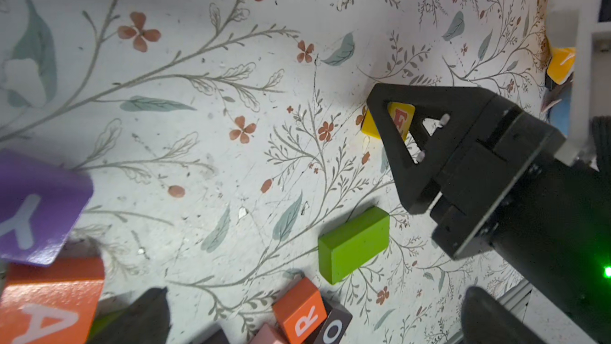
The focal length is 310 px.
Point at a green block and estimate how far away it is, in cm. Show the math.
Position in the image: (358, 241)
Endpoints: (319, 265), (389, 225)
Span in the image = sqrt((389 - 319)**2 + (265 - 225)**2) = 81 px
Physical span ~ 6.1 cm
Distance from the camera = focal length * physical span / span in the image = 310 * 6.1 / 81 = 23.3 cm
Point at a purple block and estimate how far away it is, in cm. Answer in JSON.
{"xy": [15, 220], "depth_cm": 10.4}
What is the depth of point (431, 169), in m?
0.160
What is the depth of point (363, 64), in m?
0.207
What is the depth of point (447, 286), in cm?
37.3
